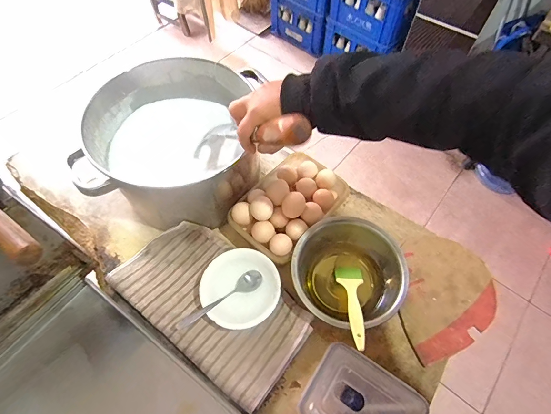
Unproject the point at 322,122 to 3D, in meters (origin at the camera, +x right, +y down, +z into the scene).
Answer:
(0.052, -0.093, 0.368)

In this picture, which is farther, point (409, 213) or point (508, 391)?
point (409, 213)

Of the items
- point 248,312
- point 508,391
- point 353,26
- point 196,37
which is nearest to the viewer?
point 248,312

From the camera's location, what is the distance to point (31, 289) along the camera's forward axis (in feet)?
1.811

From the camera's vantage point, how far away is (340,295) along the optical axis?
0.636m

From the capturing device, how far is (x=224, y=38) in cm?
224.8

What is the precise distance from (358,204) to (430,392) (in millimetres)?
375

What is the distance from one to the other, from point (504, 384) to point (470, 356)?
0.476ft

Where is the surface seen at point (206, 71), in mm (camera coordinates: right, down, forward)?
(-140, -278, 701)

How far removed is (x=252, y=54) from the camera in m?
2.294

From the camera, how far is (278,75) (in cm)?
208.3

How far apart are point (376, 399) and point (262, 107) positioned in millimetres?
447

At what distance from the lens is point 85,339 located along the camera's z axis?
564 millimetres

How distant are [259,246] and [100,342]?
30.0 centimetres

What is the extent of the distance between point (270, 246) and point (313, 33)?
194.5cm

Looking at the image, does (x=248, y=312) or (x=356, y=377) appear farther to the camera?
(x=248, y=312)

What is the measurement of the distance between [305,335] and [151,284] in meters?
0.295

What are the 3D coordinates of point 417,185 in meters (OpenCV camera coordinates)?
(0.712, -0.109, 1.658)

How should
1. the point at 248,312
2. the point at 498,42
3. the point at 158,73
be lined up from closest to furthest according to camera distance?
the point at 248,312 → the point at 158,73 → the point at 498,42

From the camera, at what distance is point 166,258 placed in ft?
2.176

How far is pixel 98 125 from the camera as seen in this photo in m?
0.639

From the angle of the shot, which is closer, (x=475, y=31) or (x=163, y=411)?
(x=163, y=411)

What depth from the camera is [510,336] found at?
1291 millimetres
